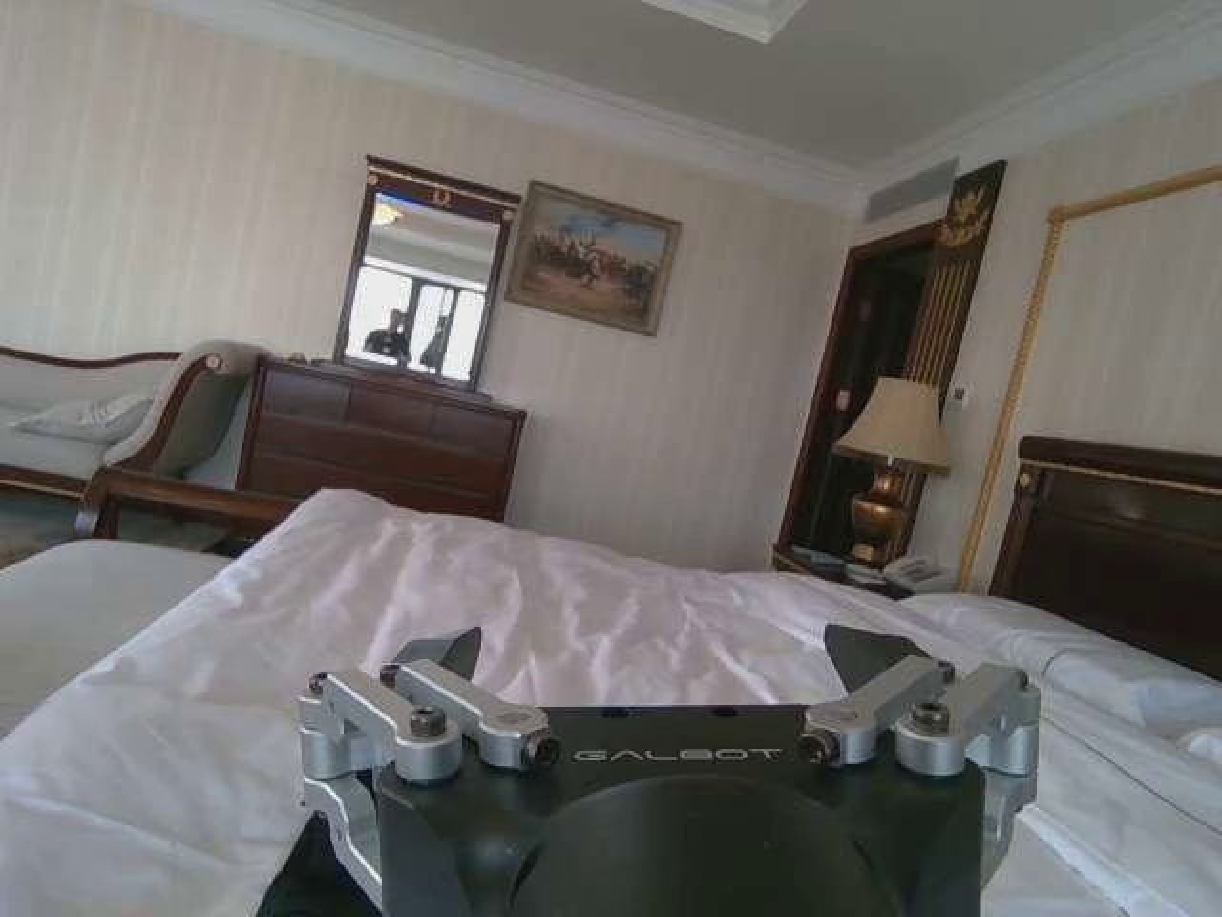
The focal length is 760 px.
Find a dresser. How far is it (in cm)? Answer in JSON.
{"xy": [426, 447], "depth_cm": 333.2}
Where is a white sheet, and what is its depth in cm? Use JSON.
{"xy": [149, 778], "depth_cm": 57.5}
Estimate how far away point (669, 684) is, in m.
1.070
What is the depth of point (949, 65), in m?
2.822
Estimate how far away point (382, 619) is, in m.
1.077
